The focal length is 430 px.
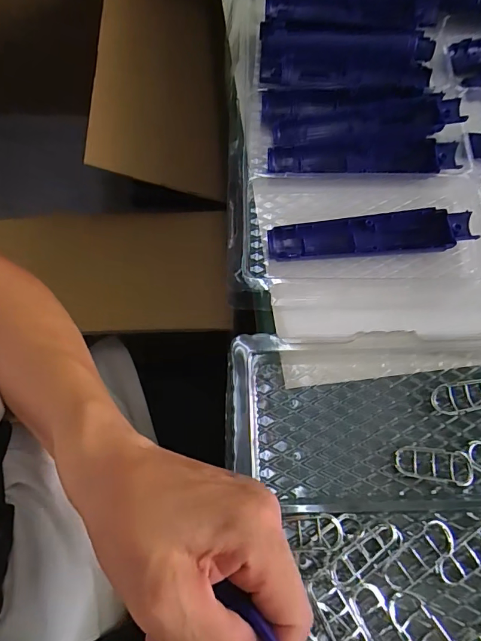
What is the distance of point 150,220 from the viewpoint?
0.548 m

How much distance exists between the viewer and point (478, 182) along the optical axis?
14.78 inches

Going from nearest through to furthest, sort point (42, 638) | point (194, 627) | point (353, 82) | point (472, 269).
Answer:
point (194, 627)
point (42, 638)
point (472, 269)
point (353, 82)

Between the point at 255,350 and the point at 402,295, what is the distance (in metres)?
0.135

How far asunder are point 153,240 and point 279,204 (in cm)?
23.7

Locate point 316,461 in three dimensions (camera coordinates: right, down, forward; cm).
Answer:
(5.4, 10.0, 30.2)

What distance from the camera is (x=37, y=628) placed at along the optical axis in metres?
0.252

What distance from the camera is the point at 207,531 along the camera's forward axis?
18.5 centimetres

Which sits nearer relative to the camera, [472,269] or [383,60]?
[472,269]

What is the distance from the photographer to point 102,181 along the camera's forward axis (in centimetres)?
87.1

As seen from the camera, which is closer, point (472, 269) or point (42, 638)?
point (42, 638)

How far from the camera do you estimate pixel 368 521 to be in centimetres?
28.7

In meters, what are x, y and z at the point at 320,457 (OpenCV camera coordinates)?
(0.057, 0.097, 0.304)

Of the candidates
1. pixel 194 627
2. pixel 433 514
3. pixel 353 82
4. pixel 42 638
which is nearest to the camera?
pixel 194 627

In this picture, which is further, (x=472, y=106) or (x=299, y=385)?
(x=472, y=106)

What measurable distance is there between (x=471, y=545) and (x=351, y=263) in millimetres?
220

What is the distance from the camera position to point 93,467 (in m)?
0.212

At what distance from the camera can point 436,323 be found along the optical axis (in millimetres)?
354

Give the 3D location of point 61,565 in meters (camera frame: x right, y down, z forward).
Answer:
(-0.115, 0.157, 0.273)

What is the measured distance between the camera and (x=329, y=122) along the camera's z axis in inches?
15.72

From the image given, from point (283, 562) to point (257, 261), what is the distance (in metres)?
0.234

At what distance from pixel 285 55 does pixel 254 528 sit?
1.375 feet

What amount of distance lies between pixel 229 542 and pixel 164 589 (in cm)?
3.2
